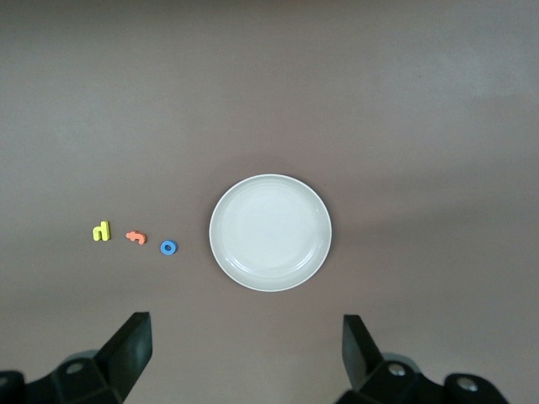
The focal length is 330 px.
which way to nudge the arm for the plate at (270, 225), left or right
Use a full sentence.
To center on the plate at (270, 225), the arm must translate right.
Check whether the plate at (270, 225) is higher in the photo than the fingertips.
Yes.
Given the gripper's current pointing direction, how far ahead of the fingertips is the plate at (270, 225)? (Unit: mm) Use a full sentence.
The plate at (270, 225) lies ahead of the gripper tips, along the gripper axis, by 383 millimeters.
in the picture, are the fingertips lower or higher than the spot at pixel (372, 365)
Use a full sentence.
In the picture, the fingertips appear higher than the spot at pixel (372, 365).
